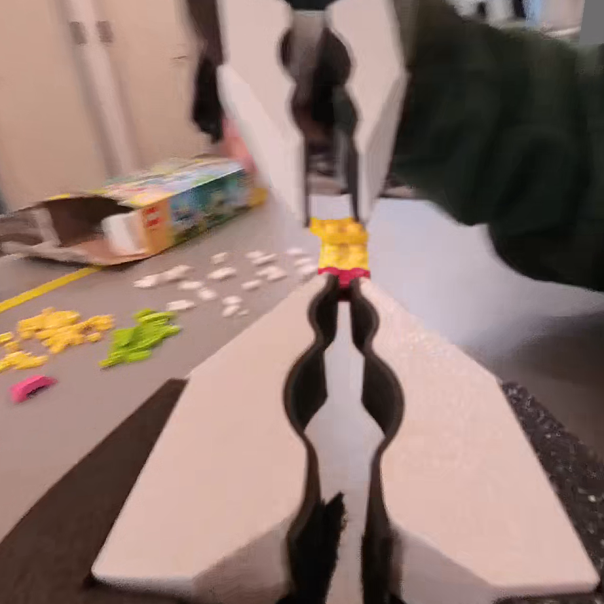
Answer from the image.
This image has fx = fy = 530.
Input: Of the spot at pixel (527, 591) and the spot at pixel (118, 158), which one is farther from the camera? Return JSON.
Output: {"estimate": "spot at pixel (118, 158)"}
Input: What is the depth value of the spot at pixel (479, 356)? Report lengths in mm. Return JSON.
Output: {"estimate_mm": 372}
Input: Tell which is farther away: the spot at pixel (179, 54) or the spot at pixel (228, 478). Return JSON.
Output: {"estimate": "spot at pixel (179, 54)"}
